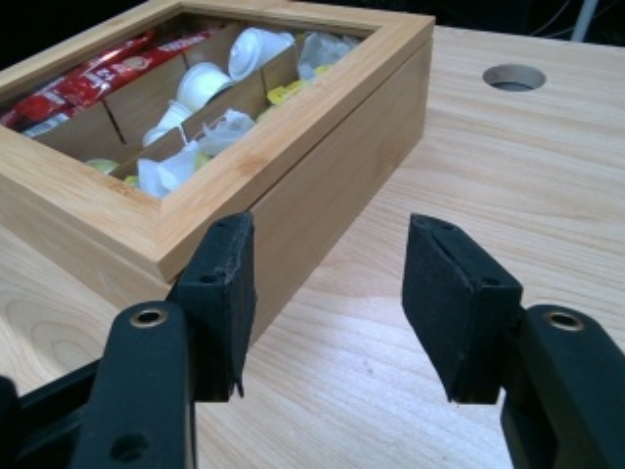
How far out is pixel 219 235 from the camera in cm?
9.2

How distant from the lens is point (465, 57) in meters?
0.41

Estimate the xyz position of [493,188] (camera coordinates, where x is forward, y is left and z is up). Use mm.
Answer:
(276, -116, 29)

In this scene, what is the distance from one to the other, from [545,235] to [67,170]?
0.25m

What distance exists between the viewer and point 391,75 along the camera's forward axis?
240 mm

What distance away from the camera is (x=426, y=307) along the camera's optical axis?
93 mm

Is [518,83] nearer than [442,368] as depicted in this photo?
No

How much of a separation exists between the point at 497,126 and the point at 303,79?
0.15 metres

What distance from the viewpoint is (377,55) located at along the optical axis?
0.763ft

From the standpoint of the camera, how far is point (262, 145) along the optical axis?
0.594ft

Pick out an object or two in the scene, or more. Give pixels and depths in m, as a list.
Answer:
- box (313, 170): 0.204 m
- sachets (92, 83): 0.263 m

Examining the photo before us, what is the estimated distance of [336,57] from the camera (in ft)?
0.95

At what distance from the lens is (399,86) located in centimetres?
25.4

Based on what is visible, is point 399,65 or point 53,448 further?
point 399,65

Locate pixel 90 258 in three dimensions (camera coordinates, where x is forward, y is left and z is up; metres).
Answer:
(0.193, 0.103, -0.011)

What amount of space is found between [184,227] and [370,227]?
0.14m

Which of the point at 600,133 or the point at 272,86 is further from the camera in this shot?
the point at 600,133

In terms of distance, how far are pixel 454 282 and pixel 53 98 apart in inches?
10.82
